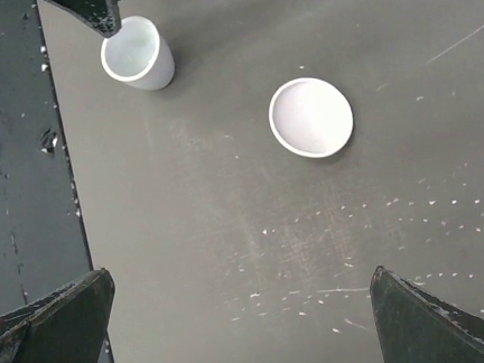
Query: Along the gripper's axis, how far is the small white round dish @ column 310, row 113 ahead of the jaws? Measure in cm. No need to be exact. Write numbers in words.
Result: fifteen centimetres
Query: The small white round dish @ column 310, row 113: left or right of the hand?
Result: right
